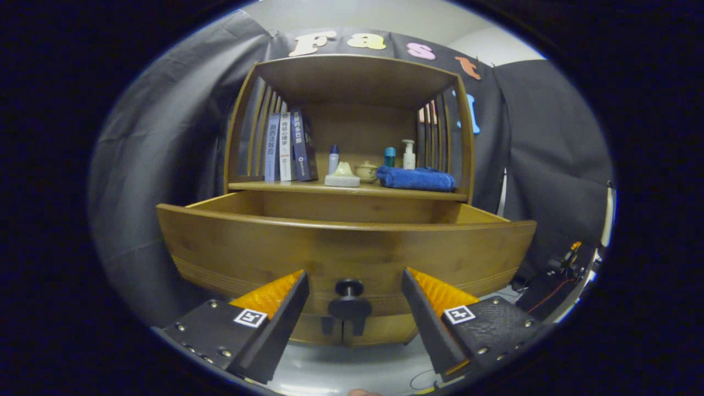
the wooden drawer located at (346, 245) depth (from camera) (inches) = 6.0
